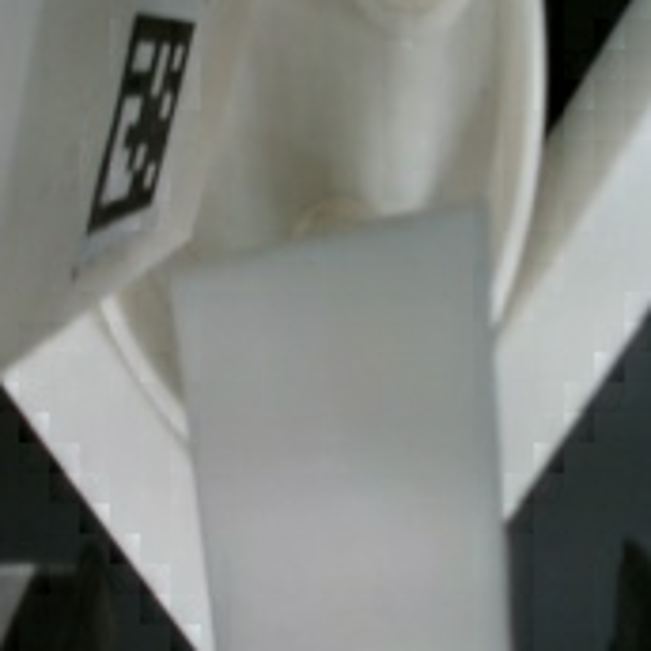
Prompt: What is the distance between the camera and pixel (111, 285)?
A) 97 mm B) 146 mm
Response: A) 97 mm

Prompt: depth of pixel (490, 350)
A) 47 mm B) 67 mm
Response: B) 67 mm

Prompt: Pixel (459, 141) — depth?
A) 144 mm B) 243 mm C) 86 mm
Response: A) 144 mm

